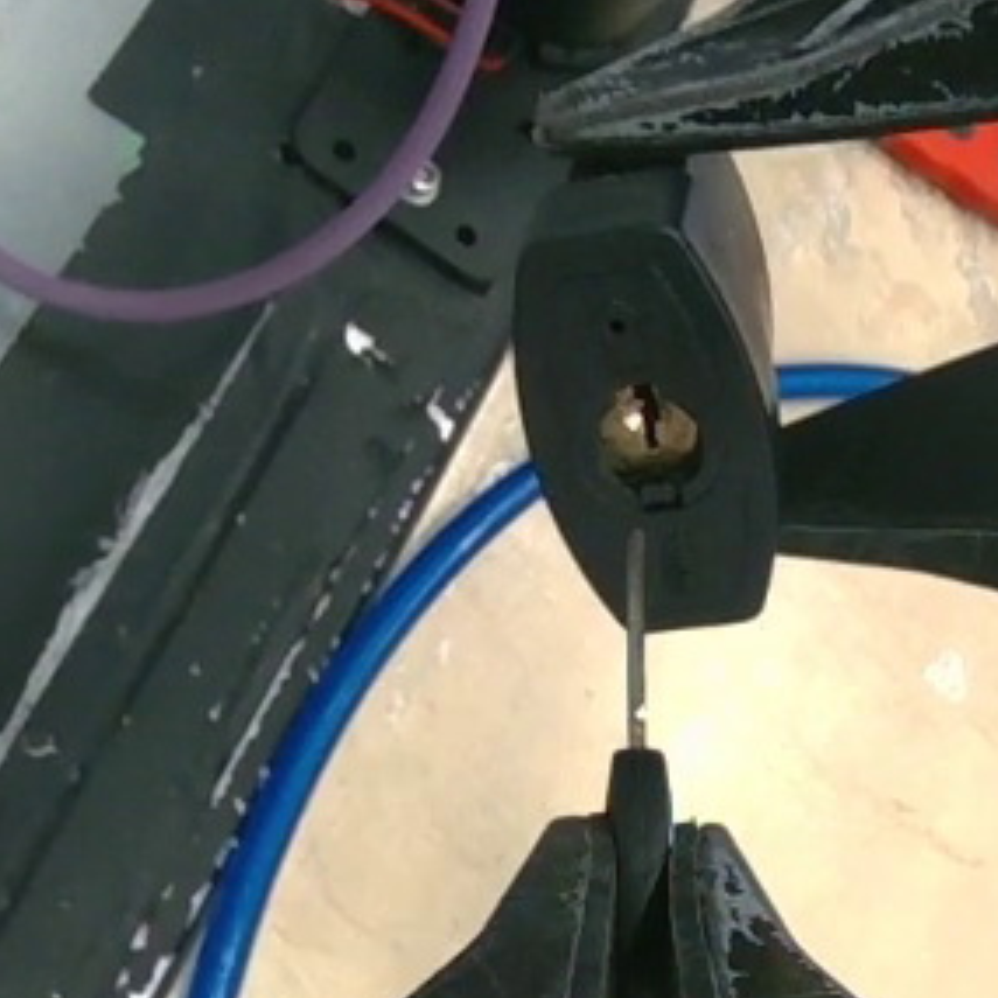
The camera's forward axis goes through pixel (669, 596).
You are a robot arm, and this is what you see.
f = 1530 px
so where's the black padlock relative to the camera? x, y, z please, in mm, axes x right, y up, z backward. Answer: [-3, 34, -175]
